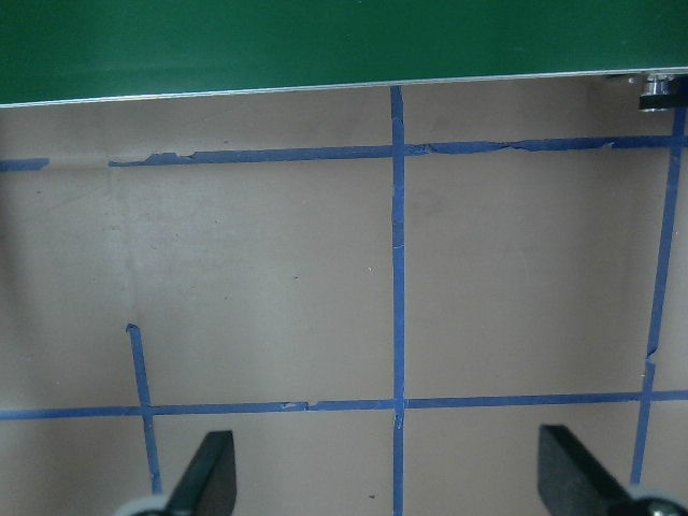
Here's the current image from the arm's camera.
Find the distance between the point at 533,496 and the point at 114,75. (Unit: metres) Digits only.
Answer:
0.533
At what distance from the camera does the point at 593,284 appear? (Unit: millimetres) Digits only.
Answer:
453
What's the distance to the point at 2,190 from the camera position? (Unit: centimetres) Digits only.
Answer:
43.5
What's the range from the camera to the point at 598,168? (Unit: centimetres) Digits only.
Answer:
42.9
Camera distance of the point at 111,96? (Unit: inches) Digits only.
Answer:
13.7
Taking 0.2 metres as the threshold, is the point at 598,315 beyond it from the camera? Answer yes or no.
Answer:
yes
